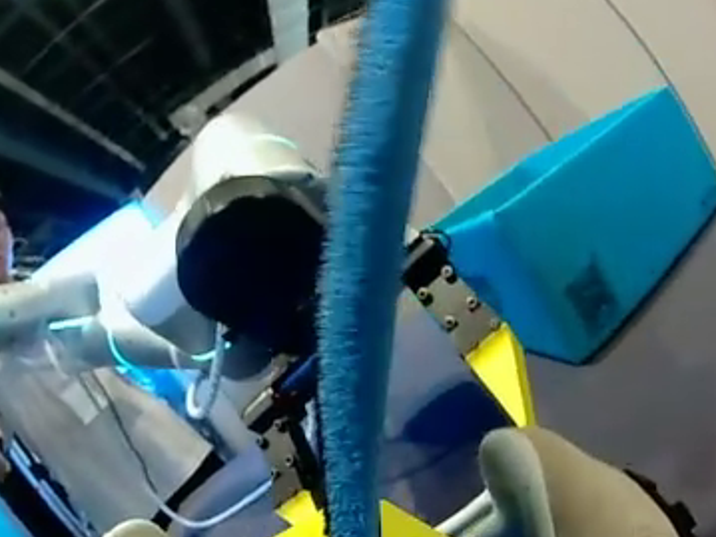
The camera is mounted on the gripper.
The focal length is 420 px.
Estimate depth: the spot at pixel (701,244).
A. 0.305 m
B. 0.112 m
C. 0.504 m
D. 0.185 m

A

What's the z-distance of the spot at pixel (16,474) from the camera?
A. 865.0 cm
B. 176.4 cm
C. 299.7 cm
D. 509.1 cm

B

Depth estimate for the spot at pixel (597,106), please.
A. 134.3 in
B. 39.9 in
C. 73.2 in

C

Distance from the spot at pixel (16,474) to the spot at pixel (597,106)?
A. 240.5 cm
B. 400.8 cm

B

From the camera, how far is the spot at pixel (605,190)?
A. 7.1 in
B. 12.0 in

B

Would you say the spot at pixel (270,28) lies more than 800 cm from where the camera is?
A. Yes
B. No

B

